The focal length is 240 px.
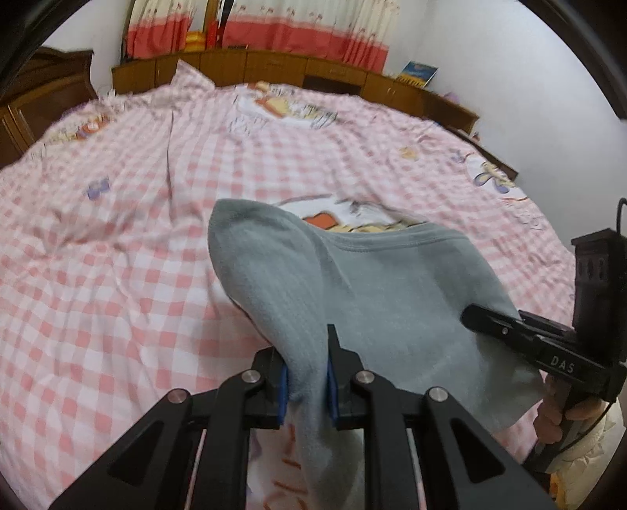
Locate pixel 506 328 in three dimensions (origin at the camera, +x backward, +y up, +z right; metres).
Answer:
(-0.125, -0.045, 0.149)

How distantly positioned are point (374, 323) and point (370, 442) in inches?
4.14

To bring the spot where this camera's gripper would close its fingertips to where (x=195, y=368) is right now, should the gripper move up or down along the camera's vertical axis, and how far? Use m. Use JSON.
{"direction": "down", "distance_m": 0.042}

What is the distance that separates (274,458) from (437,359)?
0.424 ft

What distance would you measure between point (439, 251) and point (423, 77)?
113.85 inches

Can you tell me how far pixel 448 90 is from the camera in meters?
1.617

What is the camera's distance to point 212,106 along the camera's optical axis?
54.4cm

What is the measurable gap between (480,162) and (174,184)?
2.956ft

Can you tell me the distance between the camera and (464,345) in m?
0.144

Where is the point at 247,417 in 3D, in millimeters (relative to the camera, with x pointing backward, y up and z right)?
(-64, -47, -18)

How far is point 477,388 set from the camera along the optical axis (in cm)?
12.3

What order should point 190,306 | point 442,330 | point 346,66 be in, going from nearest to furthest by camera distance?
point 442,330 → point 190,306 → point 346,66

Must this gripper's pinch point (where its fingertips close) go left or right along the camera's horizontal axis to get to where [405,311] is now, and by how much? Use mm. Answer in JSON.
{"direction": "right", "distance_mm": 72}

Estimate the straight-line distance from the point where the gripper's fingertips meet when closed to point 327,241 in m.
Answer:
0.069

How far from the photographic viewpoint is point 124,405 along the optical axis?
12.2 cm

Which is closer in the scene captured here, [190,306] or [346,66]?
[190,306]

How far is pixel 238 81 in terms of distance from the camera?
59.32 inches

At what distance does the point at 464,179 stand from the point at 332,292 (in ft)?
2.218

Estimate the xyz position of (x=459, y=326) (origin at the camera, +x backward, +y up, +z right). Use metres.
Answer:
(-0.154, -0.046, 0.121)

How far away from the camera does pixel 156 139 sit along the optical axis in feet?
1.292

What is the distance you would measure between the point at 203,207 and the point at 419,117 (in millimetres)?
2395

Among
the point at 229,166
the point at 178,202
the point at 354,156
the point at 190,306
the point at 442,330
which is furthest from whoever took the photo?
the point at 354,156

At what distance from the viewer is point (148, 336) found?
173 millimetres

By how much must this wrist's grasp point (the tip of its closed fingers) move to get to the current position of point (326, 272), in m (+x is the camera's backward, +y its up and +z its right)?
(-0.029, 0.032, 0.015)

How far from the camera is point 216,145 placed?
381mm

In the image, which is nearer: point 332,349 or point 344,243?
point 332,349

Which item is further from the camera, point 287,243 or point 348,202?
point 348,202
